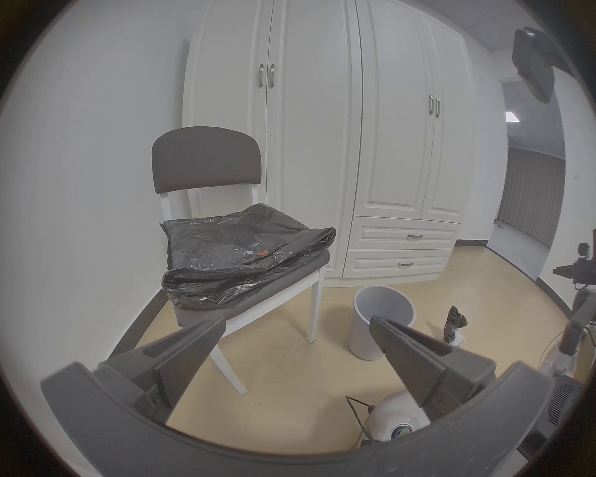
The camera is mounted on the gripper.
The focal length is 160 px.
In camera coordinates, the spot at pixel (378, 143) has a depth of 23.4 in.
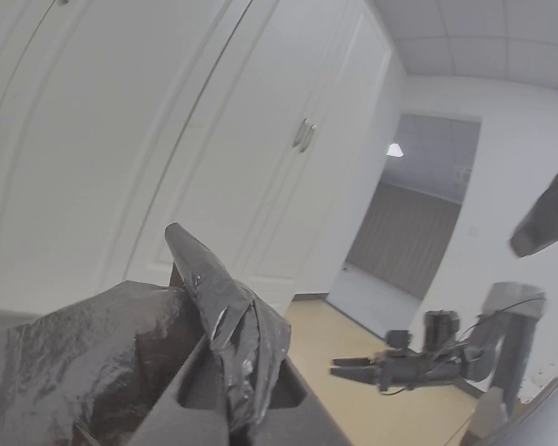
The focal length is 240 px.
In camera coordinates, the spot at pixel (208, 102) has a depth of 20.7 in.
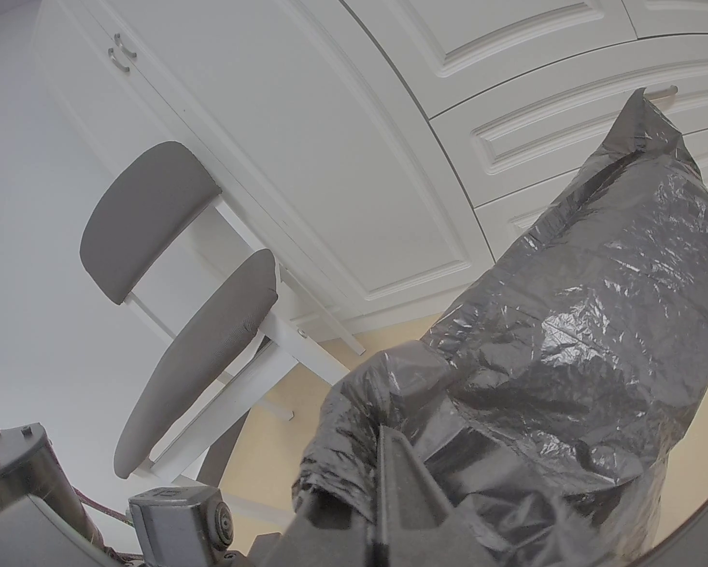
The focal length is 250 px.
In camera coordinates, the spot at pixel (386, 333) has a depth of 29.5 in.
